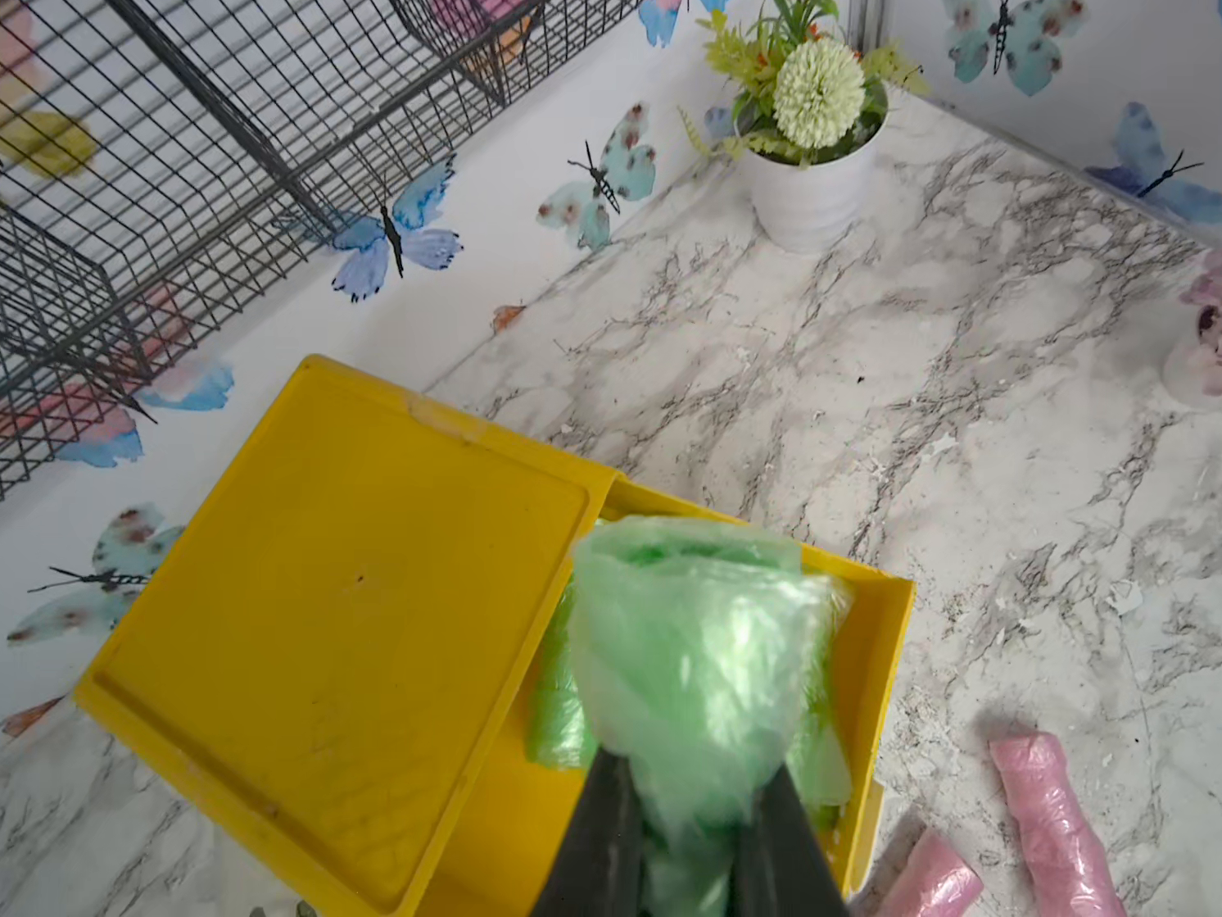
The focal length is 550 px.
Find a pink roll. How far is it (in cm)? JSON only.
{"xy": [1065, 853], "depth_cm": 32.5}
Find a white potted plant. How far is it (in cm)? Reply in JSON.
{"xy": [808, 112], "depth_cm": 39.6}
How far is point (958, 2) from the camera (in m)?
0.555
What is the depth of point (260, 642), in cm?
24.5
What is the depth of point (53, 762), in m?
0.479
